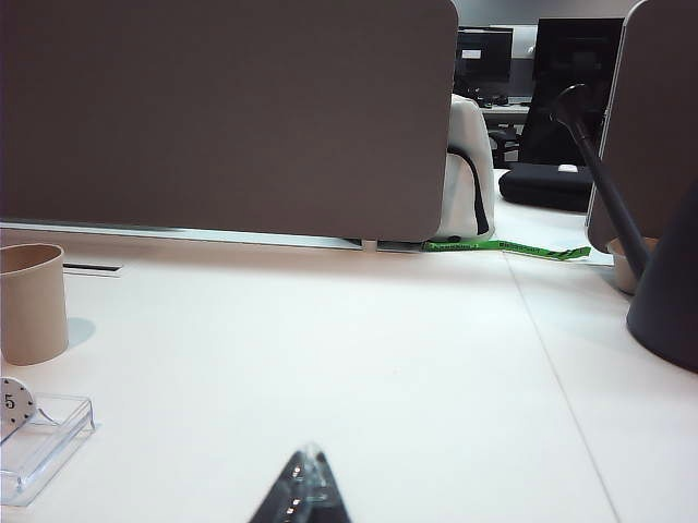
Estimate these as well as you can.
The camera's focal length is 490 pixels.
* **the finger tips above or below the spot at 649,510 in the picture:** Above
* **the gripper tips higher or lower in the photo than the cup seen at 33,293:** Lower
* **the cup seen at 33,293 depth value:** 427 mm
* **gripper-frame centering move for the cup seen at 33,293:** Left: 273 mm, down: 166 mm
